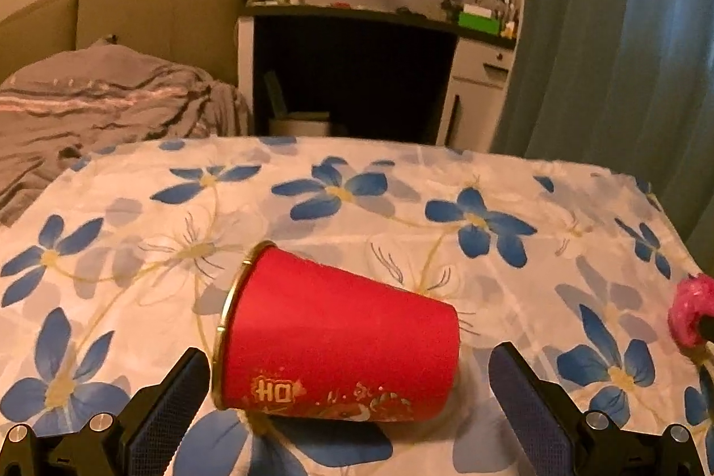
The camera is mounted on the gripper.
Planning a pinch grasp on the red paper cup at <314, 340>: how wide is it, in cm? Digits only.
5.7
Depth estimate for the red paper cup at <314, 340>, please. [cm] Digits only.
11.3
